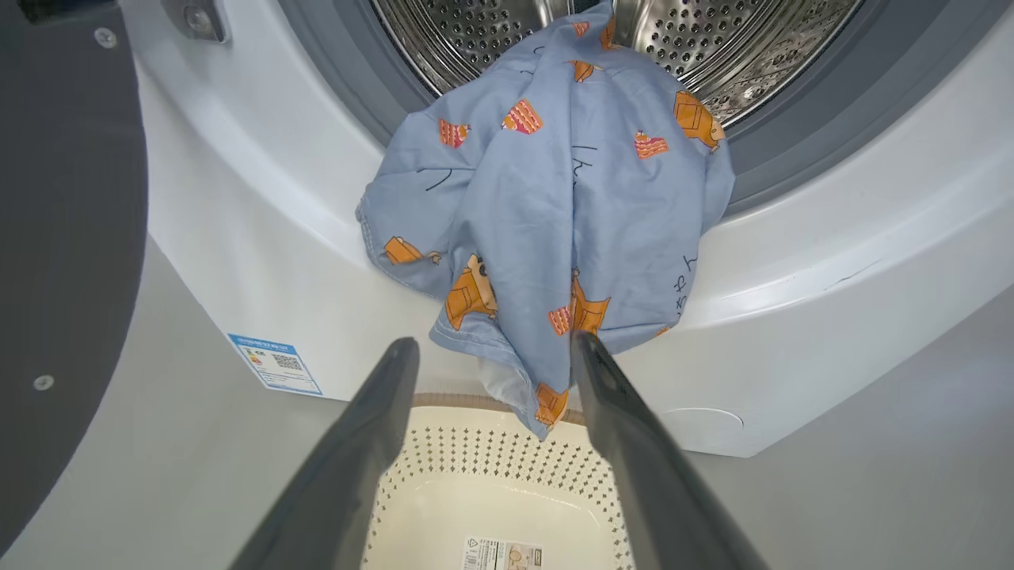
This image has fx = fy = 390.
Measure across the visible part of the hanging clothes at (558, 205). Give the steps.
Real span ≈ 20.4 cm
Edges: (444, 304), (689, 93)
Span in the image = √((689 − 444)² + (304 − 93)²) = 323 px
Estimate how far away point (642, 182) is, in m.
0.210
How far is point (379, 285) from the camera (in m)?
0.278
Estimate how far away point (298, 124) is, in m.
0.211
